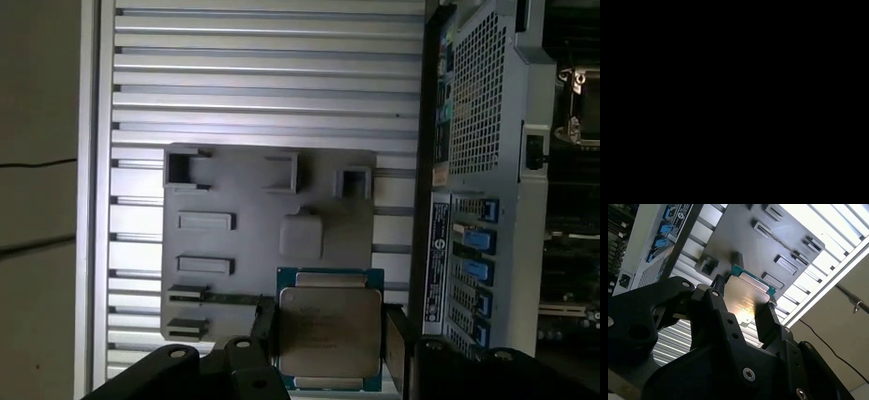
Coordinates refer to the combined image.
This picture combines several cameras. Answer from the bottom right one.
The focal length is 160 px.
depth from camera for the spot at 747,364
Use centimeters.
Somewhere near 6.6 cm.

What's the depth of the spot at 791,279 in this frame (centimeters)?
The camera is 38.8 cm from the spot at 791,279.

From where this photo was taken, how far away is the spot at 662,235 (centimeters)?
20.7 cm.

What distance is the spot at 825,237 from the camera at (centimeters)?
Estimated at 34.7 cm.

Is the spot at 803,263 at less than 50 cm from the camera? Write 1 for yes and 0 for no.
1

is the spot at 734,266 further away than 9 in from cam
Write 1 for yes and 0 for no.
0

